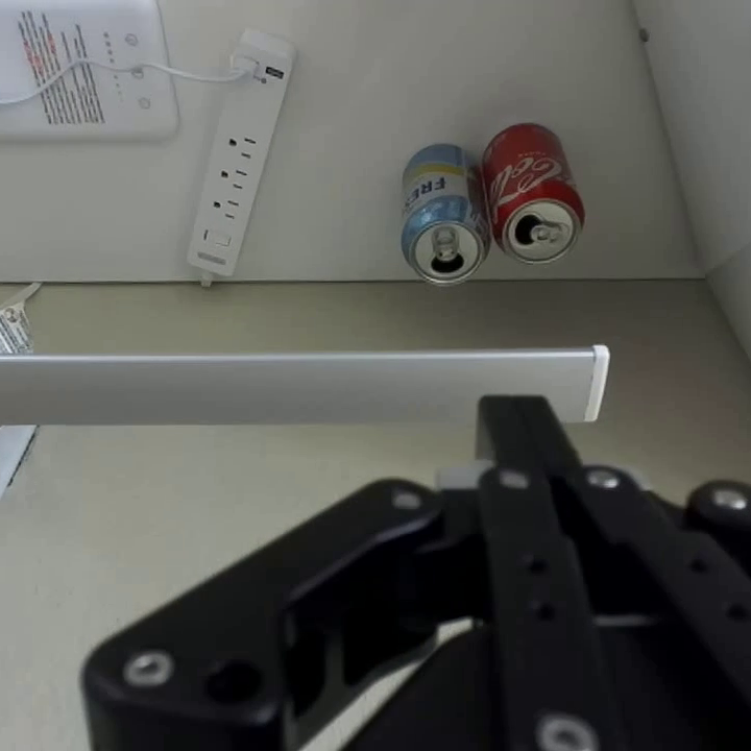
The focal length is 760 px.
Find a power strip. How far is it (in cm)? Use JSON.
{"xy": [247, 121], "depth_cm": 59.0}
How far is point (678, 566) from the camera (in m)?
0.096
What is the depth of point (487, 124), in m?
0.614
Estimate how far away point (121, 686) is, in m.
0.082
